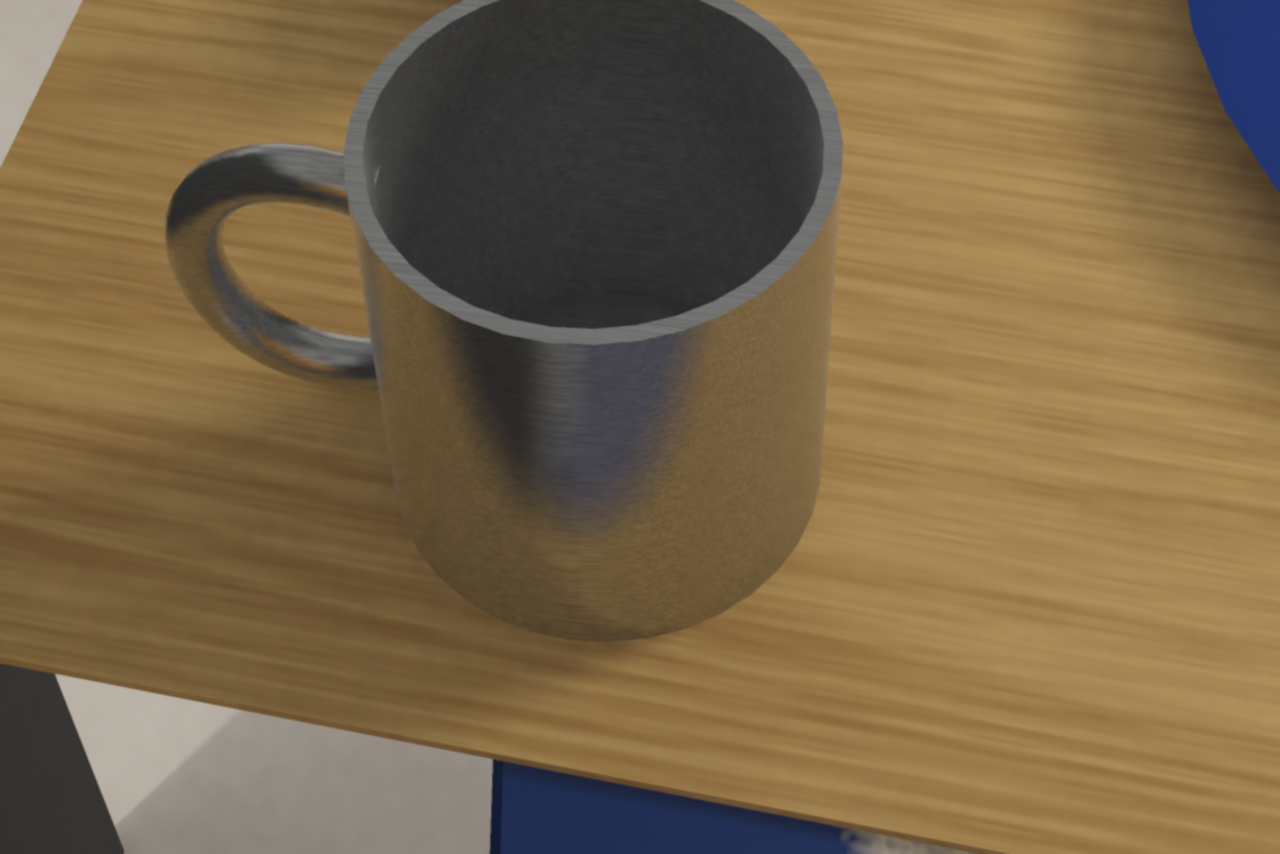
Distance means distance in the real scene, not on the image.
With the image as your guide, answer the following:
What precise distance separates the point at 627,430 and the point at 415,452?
0.156 feet

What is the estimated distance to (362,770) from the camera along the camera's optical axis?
1.458 meters

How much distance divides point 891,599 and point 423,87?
12.3 cm

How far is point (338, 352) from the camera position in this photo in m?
0.466

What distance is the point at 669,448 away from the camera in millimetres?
414

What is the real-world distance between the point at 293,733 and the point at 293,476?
39.93 inches

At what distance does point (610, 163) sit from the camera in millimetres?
470

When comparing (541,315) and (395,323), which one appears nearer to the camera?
(395,323)

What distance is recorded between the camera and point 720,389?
0.407 metres

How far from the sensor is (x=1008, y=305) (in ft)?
1.645

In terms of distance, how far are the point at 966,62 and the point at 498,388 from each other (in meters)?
0.178

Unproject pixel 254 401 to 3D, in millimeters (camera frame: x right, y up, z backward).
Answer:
(-73, 5, -491)

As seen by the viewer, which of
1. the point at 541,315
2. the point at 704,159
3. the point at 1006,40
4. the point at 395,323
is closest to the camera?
the point at 395,323

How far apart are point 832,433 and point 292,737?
3.375ft

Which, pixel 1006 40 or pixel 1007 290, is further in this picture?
pixel 1006 40

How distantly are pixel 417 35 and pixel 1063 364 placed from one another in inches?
5.67

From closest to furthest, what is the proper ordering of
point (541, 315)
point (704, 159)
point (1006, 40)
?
point (704, 159) < point (541, 315) < point (1006, 40)

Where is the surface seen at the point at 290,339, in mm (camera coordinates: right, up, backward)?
(-63, 16, -464)

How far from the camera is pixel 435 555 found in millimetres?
462

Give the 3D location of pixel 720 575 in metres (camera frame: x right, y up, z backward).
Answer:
(0.014, -0.026, -0.451)

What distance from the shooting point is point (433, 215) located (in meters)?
0.458

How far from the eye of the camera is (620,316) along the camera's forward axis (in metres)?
0.496
